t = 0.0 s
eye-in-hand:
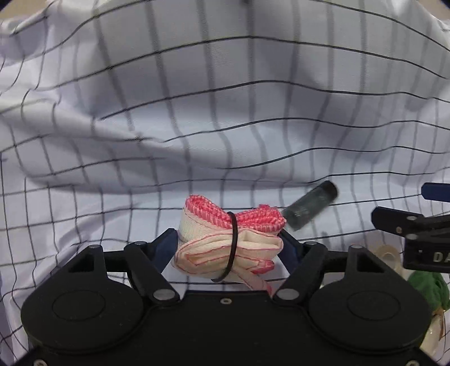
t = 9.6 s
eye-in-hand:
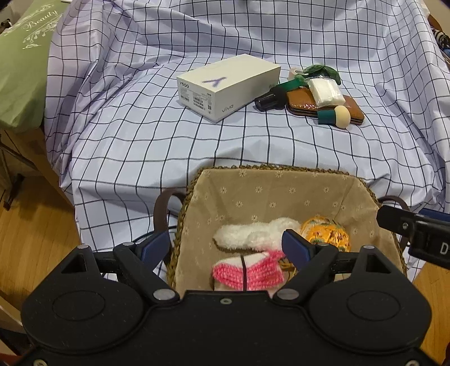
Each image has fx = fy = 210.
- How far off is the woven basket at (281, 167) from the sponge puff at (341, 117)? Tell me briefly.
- I'd say 5.7 inches.
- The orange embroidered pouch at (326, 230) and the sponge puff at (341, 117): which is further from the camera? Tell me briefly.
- Probably the sponge puff.
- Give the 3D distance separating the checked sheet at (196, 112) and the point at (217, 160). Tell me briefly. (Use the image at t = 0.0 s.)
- Around 2.0 inches, point to point.
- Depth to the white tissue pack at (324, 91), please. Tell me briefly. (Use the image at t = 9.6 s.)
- Around 11.8 inches.
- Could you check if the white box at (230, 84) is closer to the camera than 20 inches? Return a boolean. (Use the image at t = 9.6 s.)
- true
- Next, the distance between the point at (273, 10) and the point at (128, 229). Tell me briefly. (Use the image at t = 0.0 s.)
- About 10.1 inches apart.
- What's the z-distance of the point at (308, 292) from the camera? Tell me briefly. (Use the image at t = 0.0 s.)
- Around 2.4 inches.
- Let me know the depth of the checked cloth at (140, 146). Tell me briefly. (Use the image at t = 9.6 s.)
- Roughly 11.5 inches from the viewpoint.
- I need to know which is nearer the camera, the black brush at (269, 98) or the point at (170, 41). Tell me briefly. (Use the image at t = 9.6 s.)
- It's the black brush at (269, 98).
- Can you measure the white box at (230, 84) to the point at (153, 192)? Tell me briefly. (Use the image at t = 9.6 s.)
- About 7.5 inches.
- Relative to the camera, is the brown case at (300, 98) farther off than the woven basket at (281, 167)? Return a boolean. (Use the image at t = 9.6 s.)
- true
